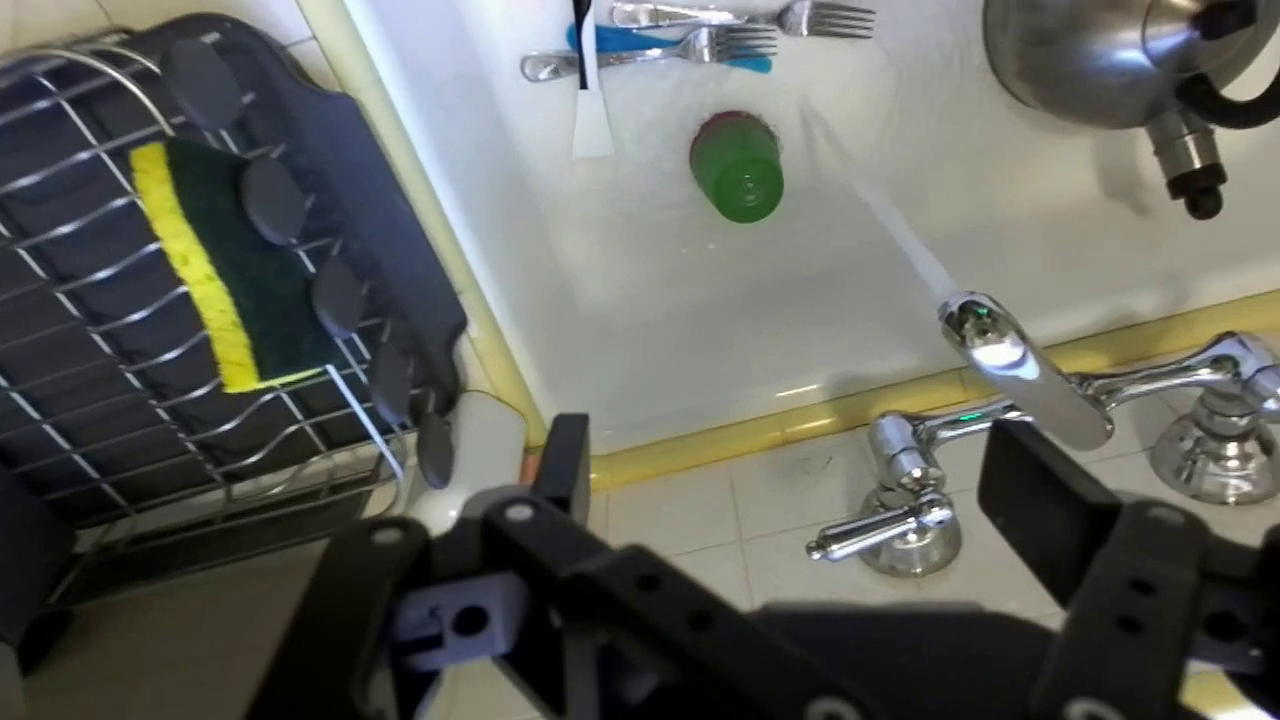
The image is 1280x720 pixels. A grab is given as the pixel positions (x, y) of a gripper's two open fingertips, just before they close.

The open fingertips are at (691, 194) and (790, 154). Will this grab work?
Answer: Yes

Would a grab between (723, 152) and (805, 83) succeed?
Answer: No

